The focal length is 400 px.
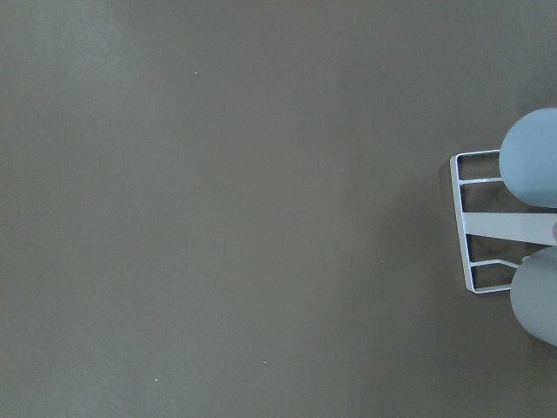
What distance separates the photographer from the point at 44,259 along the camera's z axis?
400mm

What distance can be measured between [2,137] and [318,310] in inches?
14.08

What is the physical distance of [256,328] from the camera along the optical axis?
1.292 ft

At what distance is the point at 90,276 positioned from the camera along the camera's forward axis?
1.309 feet

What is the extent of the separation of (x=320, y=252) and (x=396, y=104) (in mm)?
162

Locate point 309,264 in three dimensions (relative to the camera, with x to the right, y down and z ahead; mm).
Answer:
(30, 51, 393)

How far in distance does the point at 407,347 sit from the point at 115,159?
33.8 cm

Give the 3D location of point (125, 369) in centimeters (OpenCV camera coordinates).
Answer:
(-15.0, 15.5, 39.7)

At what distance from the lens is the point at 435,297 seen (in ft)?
1.276

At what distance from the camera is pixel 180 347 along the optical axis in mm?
395

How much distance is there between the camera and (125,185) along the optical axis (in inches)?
15.70

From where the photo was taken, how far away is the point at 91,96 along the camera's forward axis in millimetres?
401

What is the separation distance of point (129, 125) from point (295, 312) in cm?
24.5

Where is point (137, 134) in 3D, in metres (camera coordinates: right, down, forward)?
(-0.140, -0.076, 0.399)

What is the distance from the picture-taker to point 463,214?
0.377 metres

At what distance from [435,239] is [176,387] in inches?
11.41

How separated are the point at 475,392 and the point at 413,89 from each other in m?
0.297

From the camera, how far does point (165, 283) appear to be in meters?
0.397
